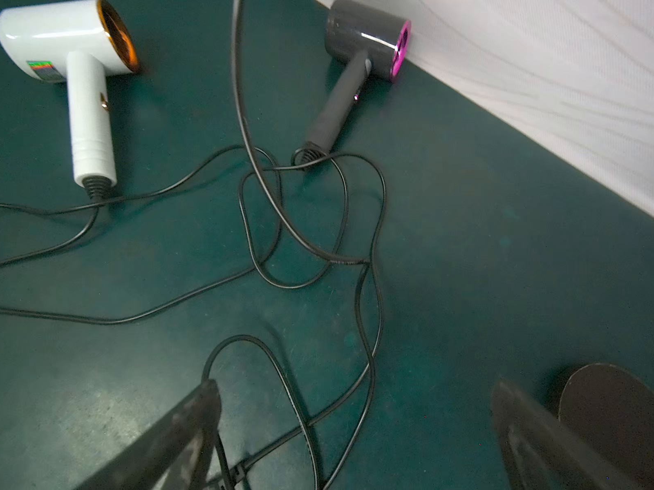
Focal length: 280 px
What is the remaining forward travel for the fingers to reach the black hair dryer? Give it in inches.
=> about 16.3 in
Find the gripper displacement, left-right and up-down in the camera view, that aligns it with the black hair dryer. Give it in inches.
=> right: 0.6 in and up: 6.1 in
